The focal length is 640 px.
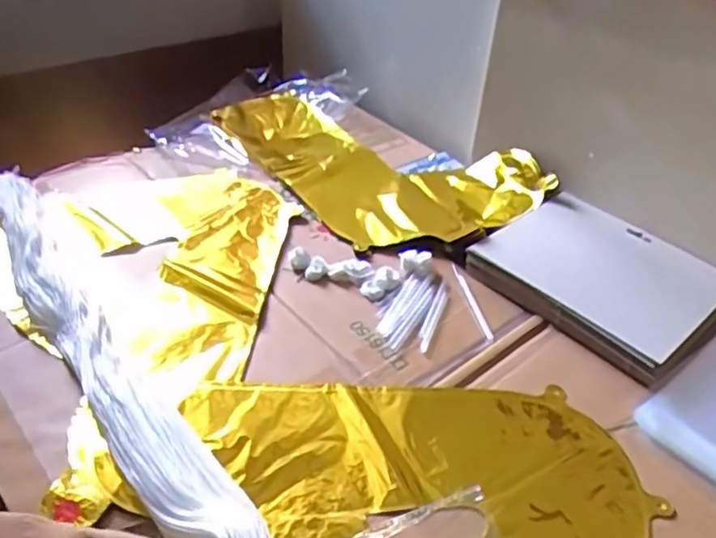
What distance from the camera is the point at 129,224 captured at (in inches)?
25.91

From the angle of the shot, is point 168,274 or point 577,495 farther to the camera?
point 168,274

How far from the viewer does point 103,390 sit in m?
0.452

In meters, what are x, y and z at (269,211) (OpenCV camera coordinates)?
(-0.094, -0.061, 0.675)

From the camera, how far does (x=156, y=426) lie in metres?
0.440

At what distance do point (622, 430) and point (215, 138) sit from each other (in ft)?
1.944

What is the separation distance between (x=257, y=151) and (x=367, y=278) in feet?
0.965

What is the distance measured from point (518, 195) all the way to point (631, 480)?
351mm

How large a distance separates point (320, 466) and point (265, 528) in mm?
62

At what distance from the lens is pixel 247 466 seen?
440 millimetres

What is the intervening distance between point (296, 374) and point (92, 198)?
35.4cm

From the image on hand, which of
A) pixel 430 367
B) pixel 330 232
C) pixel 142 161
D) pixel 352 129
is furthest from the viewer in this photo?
pixel 352 129

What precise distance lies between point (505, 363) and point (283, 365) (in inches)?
7.24

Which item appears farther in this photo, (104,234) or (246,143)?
(246,143)

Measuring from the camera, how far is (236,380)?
49.7 centimetres

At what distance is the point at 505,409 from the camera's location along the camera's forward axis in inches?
19.33

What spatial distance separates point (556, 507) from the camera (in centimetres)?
42.9

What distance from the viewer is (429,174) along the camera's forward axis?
768 mm

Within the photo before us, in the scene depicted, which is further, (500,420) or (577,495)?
(500,420)

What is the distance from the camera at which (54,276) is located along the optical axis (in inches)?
21.19

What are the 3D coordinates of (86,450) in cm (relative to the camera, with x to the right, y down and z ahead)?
(-19.3, 12.9, 45.3)

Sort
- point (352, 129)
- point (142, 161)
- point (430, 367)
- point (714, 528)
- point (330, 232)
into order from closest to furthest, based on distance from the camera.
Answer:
point (714, 528) → point (430, 367) → point (330, 232) → point (142, 161) → point (352, 129)

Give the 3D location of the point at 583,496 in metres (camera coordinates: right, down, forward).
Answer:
(0.155, 0.156, 0.437)
